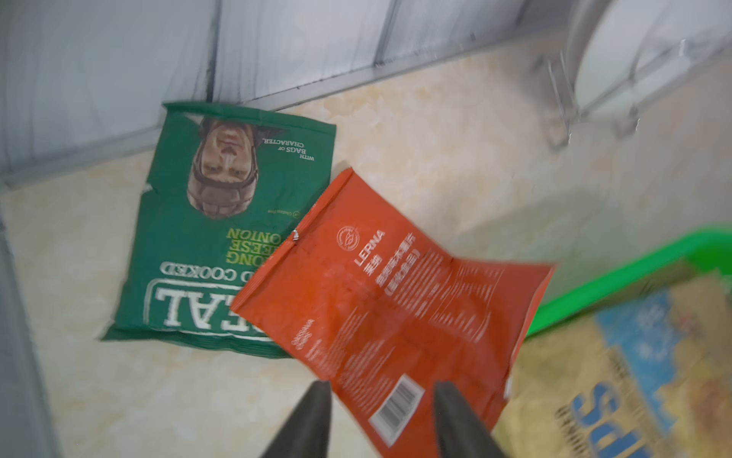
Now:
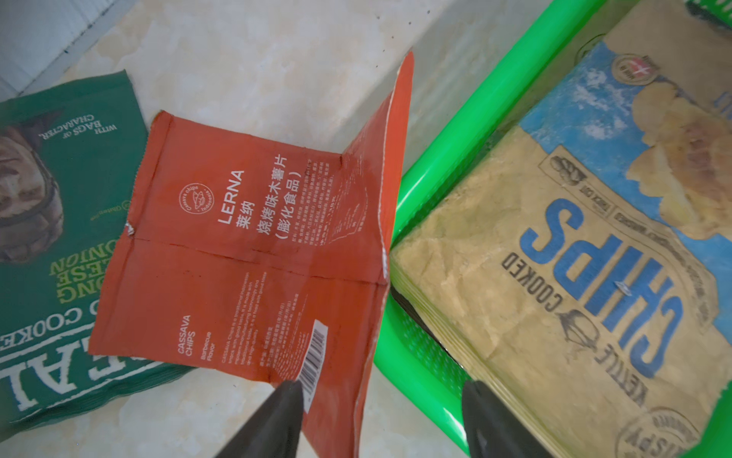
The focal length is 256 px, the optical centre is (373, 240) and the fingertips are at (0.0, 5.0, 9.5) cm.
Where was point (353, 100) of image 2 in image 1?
[474, 221]
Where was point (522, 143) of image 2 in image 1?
[592, 331]
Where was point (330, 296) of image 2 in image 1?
[430, 369]
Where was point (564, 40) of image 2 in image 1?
[642, 277]
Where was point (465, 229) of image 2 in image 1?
[536, 371]
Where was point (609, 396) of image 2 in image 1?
out of view
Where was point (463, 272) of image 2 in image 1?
[527, 402]
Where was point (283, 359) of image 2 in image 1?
[357, 385]
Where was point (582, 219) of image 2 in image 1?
[618, 407]
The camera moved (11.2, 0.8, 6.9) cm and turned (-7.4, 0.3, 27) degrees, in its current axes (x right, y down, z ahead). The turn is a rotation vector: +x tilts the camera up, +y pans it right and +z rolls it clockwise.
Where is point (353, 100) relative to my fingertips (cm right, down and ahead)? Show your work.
In image 1: (474, 221)
Lens distortion: small
Without the rotation = (474, 221) rotated by (7.4, -0.3, -27) degrees = (448, 143)
Parallax in x = 448 - 353 = 95 px
Pixels from centre = 448 - 373 = 75 px
Depth = (focal length * move right - pixels from centre * move ahead) / parallax = (256 * 11.2 - 75 * 6.9) / 95 = (2867.2 - 517.5) / 95 = 2349.7 / 95 = 24.7 cm
Right of the camera ≈ -1.9 cm
Down from the camera ≈ -12.7 cm
Offset = (right, down, depth) - fingertips = (-1.9, -12.7, 24.7) - (0.0, 5.0, 9.5) = (-1.9, -17.7, 15.2) cm
Between the fingers? no
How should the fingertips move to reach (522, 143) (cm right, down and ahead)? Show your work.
In image 1: (592, 331)
Lens distortion: small
Without the rotation = (592, 331) rotated by (7.4, -0.3, -27) degrees = (597, 190)
Parallax in x = 597 - 522 = 75 px
Pixels from centre = 597 - 373 = 224 px
Depth = (focal length * move right - pixels from centre * move ahead) / parallax = (256 * 11.2 - 224 * 6.9) / 75 = (2867.2 - 1545.6) / 75 = 1321.6 / 75 = 17.6 cm
Right of the camera ≈ 10.2 cm
Down from the camera ≈ -6.3 cm
Offset = (right, down, depth) - fingertips = (10.2, -6.3, 17.6) - (0.0, 5.0, 9.5) = (10.2, -11.3, 8.1) cm
Between the fingers? no
